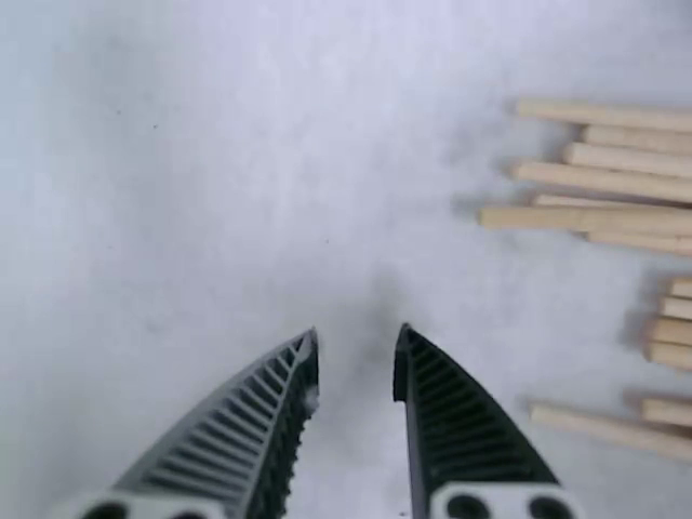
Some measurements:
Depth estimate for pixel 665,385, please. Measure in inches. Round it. around 5 inches
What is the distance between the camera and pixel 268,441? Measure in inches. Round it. around 4 inches
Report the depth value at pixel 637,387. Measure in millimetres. around 139 millimetres
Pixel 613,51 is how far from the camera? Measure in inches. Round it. around 5 inches
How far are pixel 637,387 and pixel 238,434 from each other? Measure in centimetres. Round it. around 11 centimetres
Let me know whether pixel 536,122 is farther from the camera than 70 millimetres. yes
